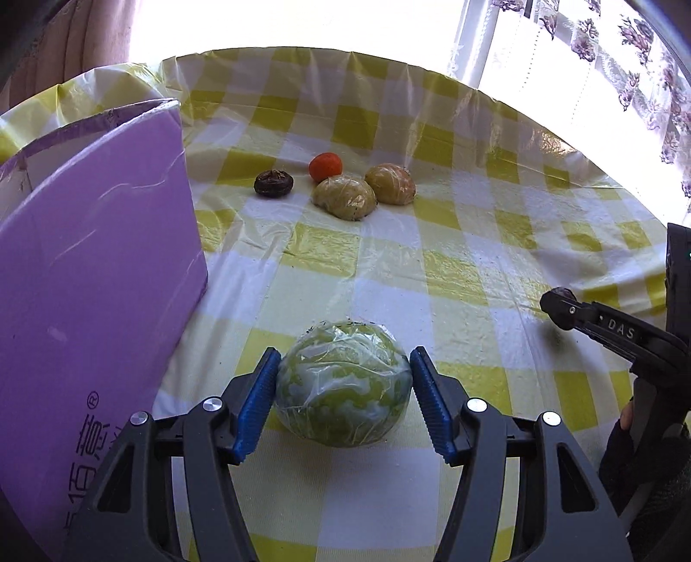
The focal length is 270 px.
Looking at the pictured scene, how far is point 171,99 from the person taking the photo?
0.262 feet

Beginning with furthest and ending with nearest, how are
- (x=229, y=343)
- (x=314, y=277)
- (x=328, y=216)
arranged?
(x=328, y=216) → (x=314, y=277) → (x=229, y=343)

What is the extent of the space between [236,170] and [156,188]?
0.209 metres

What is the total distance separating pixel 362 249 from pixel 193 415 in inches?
7.13

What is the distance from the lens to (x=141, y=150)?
6.6 centimetres

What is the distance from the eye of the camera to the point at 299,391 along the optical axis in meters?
0.090

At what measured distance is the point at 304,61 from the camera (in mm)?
267

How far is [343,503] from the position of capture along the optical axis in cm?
9.4

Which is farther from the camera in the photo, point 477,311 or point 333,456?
point 477,311

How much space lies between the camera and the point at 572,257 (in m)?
0.253

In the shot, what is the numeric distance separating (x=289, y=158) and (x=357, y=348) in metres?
0.275

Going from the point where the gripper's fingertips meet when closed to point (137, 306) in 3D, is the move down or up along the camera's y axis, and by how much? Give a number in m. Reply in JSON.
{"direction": "up", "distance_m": 0.027}

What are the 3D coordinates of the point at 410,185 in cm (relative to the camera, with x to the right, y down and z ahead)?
(7.2, -11.6, 28.4)

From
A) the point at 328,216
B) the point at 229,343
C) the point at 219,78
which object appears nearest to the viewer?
the point at 229,343

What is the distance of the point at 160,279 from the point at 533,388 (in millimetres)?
242

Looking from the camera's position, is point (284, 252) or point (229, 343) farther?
point (284, 252)

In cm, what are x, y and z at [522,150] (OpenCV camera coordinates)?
(27.7, -21.5, 31.1)

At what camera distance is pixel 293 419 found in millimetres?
91

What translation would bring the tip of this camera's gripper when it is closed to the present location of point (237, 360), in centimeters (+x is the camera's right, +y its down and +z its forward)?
(-6.0, 0.6, 0.4)

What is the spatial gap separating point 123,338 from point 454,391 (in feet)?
0.416

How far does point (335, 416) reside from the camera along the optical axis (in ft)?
0.278

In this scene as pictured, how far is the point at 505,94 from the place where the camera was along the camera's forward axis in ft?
1.113

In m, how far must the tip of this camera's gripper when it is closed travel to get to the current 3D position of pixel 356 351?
0.037

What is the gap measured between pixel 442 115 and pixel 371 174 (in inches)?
6.14

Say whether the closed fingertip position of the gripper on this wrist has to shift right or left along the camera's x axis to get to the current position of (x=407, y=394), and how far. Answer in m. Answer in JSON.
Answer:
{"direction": "right", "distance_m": 0.025}

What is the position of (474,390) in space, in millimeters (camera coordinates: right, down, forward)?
(80, 65, 146)

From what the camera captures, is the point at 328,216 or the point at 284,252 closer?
the point at 284,252
